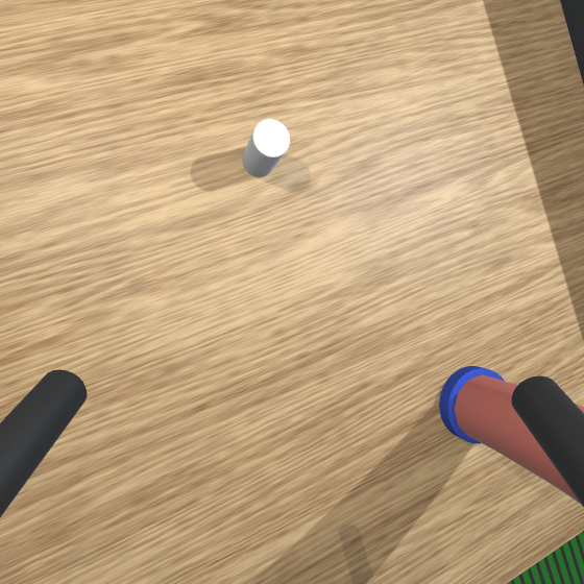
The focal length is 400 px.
The distance separating point (482, 349) and the cylinder seen at (265, 147) is roughly 14.1 inches.
Measured in 3D, the distance from point (410, 565) to point (73, 496) is 15.1 inches.
Comparing point (384, 346) and the cylinder seen at (265, 147), the smaller distance from the camera belongs to the cylinder seen at (265, 147).
With point (73, 496) set to zero depth, point (513, 469) sits at 5.3 inches.
The distance of point (513, 469) from point (157, 316) is about 18.8 inches.
